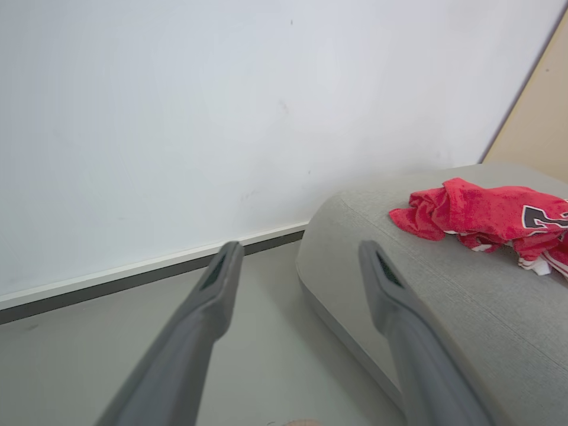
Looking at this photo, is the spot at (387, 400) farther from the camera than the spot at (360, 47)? No.
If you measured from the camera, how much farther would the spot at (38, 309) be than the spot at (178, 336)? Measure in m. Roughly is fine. Approximately 0.50 m.
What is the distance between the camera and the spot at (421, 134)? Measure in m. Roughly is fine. 1.08 m from the camera.
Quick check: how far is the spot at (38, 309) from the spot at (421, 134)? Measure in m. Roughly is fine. Approximately 1.25 m.
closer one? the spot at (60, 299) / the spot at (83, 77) That's the spot at (83, 77).
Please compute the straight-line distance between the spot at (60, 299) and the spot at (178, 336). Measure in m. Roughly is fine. ~0.70 m
